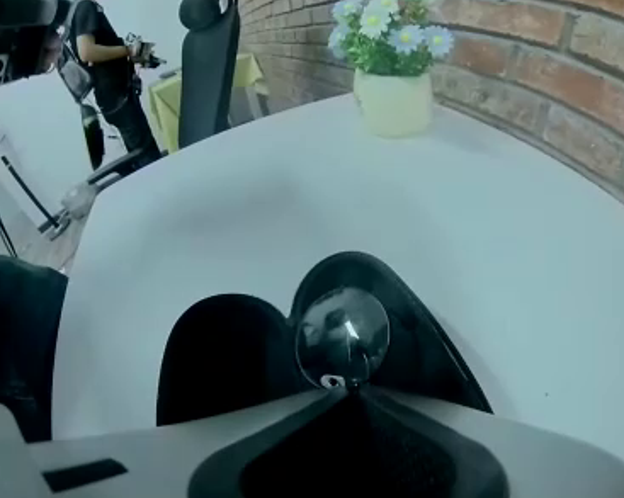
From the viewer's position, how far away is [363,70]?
0.942ft

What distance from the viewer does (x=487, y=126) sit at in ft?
1.047

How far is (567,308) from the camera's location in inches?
5.06

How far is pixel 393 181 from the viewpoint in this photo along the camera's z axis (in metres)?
0.259

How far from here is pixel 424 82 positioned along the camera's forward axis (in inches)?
10.71

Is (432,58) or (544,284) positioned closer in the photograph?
(544,284)

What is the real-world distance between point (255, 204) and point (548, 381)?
289 mm

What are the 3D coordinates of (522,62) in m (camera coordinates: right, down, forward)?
(0.263, -0.254, 0.228)

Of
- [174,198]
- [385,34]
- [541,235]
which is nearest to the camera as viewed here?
[541,235]

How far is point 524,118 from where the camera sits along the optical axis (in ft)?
0.868

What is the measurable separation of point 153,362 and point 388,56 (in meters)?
0.367

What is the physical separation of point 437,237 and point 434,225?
0.047 ft

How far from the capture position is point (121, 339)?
7.54 inches

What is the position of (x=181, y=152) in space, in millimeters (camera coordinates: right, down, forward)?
(-229, -167, 423)

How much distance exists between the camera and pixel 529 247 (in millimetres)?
170

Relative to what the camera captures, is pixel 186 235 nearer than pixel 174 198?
Yes

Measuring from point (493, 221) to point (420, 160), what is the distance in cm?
12.0
